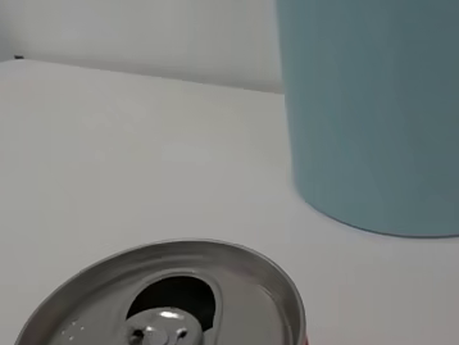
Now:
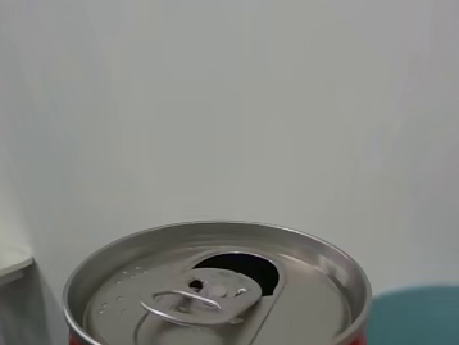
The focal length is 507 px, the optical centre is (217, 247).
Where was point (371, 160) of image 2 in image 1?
out of view
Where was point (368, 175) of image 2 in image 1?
out of view
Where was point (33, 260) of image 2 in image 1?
out of view
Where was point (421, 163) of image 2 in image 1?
out of view
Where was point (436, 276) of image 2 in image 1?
out of view
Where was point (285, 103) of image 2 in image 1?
out of view
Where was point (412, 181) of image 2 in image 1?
out of view
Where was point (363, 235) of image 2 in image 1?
out of view
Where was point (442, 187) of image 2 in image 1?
out of view
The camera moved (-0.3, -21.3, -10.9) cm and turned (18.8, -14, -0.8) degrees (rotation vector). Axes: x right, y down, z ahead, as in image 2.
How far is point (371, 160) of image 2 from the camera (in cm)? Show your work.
In image 1: out of view, so can't triangulate
Estimated depth ≈ 42.1 cm
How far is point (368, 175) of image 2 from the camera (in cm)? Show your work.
In image 1: out of view, so can't triangulate
Estimated depth ≈ 42.8 cm
